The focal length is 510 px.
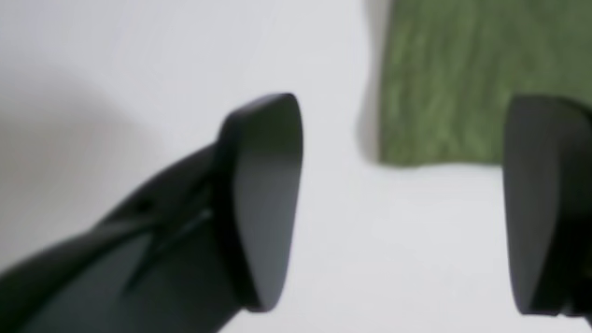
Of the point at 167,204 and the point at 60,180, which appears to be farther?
the point at 60,180

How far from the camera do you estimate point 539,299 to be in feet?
0.28

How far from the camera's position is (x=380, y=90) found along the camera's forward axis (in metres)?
0.21

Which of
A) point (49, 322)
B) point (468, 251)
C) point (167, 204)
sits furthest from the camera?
point (468, 251)

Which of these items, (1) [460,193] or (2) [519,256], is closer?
(2) [519,256]

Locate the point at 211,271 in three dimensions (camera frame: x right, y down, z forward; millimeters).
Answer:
(-14, 18, 92)

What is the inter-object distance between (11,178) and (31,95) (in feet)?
0.11

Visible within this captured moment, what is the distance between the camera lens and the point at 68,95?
0.22 meters

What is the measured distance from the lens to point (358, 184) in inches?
8.02

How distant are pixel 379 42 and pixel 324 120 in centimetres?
4.2

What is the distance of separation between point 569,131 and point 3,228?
7.93 inches

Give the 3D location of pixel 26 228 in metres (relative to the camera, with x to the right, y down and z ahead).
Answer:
(-0.095, 0.023, 0.211)

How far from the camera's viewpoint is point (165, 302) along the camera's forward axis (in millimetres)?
83

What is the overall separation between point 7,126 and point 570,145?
208 mm

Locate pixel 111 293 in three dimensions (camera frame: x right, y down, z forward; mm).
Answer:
(-23, 17, 74)

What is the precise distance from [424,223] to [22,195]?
15.0 centimetres

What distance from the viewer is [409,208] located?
20.0 centimetres

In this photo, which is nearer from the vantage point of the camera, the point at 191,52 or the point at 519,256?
the point at 519,256

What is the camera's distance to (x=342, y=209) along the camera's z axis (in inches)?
7.97

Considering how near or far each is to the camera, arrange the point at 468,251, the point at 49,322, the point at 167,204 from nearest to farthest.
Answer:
the point at 49,322
the point at 167,204
the point at 468,251

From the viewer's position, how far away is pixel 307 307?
0.640 ft

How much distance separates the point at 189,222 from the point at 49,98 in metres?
0.16

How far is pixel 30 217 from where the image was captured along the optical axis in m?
0.21
